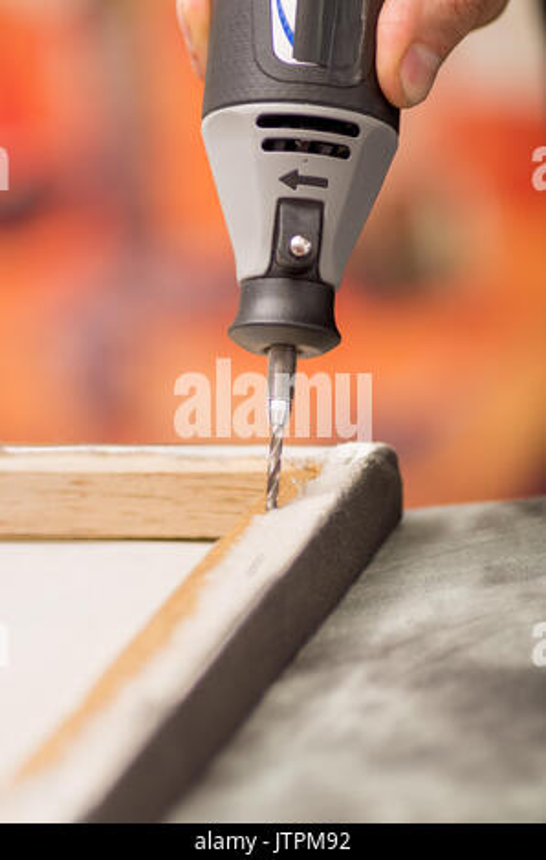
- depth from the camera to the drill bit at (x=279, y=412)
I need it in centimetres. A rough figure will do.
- 38 centimetres.
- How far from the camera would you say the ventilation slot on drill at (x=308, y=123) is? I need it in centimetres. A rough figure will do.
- 36 centimetres.
